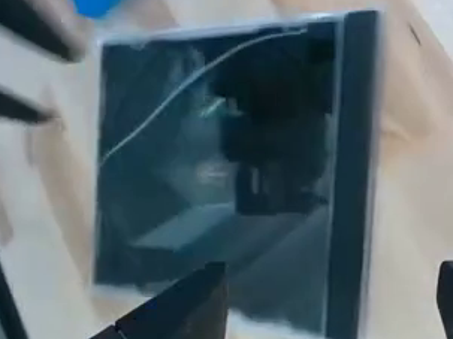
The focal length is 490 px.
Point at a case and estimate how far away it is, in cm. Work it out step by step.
Position in the image: (227, 179)
Opposite edges: (232, 309), (240, 25)
Size in the image = √((240 − 232)² + (309 − 25)²) = 284 px
Actual size ≈ 12.1 cm
Depth = focal length × actual size / size in the image = 490 × 12.1 / 284 = 20.9 cm
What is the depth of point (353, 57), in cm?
18.2
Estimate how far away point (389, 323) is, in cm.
17.9
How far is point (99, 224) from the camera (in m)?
0.249
